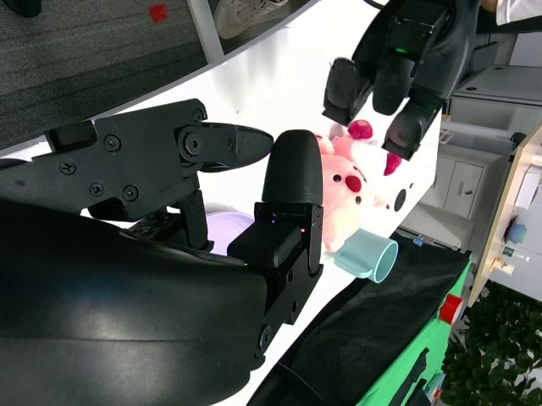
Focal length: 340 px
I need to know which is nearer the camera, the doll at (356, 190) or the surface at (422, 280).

The doll at (356, 190), it seems.

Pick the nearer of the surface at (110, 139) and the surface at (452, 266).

Pretty sure it's the surface at (110, 139).

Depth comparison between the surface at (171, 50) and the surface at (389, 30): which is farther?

The surface at (171, 50) is further.

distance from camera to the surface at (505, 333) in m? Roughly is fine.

About 2.84 m.

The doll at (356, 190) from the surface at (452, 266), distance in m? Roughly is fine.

Straight line: 0.86 m.

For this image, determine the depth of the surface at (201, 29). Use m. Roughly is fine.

Its depth is about 1.02 m.

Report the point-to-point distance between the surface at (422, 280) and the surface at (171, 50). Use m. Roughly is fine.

Looks like 1.06 m.

